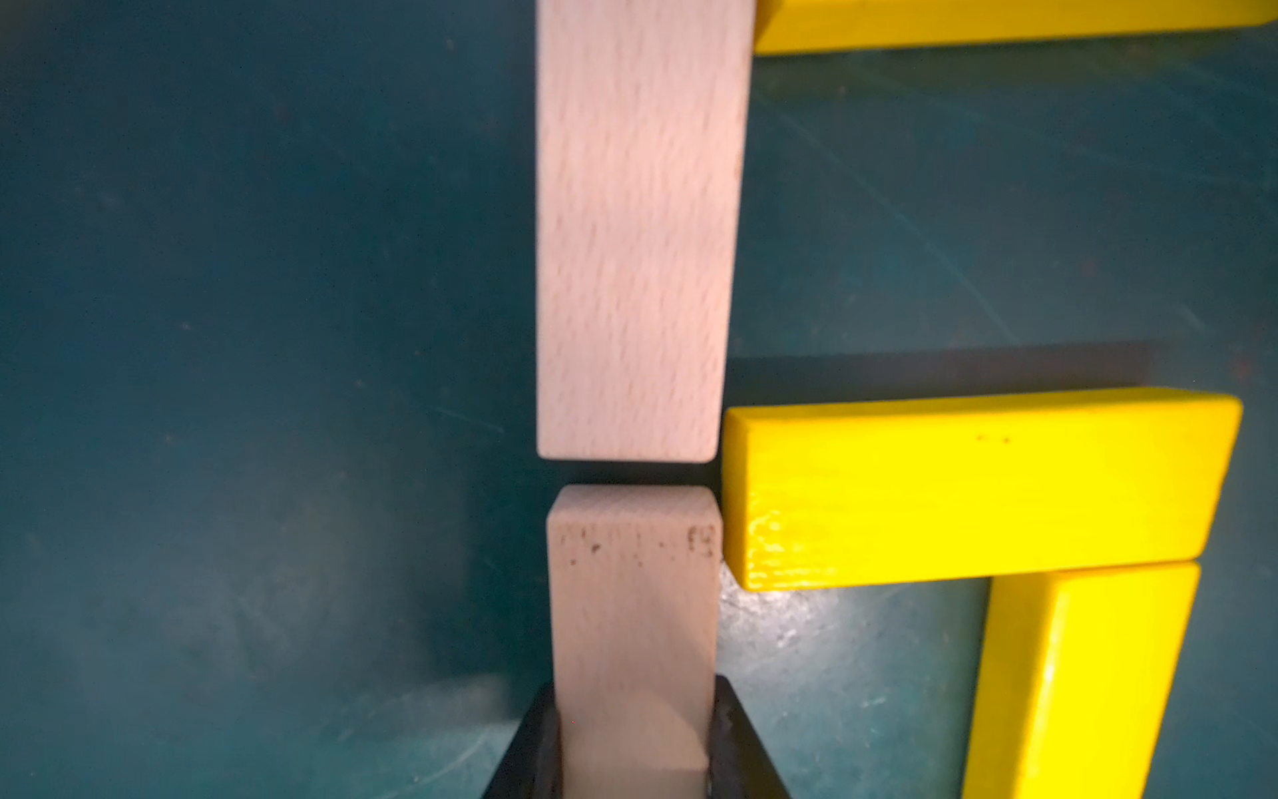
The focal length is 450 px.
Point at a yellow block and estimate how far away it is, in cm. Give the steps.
Pixel: (974, 487)
Edges: (978, 397), (987, 575)
Span in pixels = √((987 − 978)² + (575 − 397)²) = 178 px
Actual span ≈ 3.1 cm
Distance = focal length × actual span ÷ span in pixels = 450 × 3.1 ÷ 178 = 7.8 cm
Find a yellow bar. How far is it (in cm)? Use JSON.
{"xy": [796, 26], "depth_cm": 6.4}
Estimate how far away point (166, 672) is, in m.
0.089
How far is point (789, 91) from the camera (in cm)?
7.2
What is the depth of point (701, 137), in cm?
5.9
